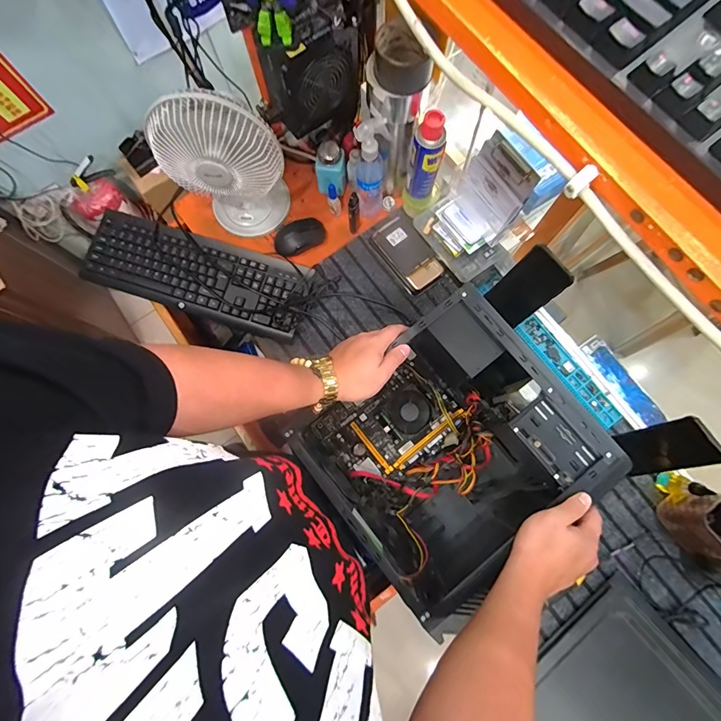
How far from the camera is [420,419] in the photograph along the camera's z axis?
65.2 cm

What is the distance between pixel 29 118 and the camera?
3.485 feet

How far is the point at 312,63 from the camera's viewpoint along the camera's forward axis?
618 millimetres

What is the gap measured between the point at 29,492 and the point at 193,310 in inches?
24.22

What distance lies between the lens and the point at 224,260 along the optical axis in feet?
2.52

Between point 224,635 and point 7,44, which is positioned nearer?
point 224,635

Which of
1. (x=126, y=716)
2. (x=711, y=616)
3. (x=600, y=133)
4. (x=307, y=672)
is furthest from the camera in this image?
(x=711, y=616)

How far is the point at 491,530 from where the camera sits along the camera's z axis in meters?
0.65

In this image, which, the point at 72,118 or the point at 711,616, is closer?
the point at 711,616

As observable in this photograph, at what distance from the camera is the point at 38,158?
1.15 meters

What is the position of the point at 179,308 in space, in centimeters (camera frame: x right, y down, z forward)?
(-35.4, -10.1, 77.4)

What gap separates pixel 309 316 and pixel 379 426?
24.3cm

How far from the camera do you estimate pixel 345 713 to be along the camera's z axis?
0.873 ft

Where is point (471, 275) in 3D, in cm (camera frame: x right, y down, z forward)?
(20.5, -15.7, 73.4)

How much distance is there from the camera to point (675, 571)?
0.65m

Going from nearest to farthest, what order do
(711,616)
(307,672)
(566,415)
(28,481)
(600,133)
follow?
(28,481)
(600,133)
(307,672)
(566,415)
(711,616)

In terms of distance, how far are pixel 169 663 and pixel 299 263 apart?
26.17 inches

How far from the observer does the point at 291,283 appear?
29.65 inches

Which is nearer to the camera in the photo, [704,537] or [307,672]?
[307,672]

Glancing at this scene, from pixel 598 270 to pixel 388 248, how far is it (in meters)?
1.10

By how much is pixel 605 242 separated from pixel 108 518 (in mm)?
1751

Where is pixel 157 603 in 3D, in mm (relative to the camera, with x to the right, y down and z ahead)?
(-109, 131, 213)

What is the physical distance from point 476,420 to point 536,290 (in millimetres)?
231
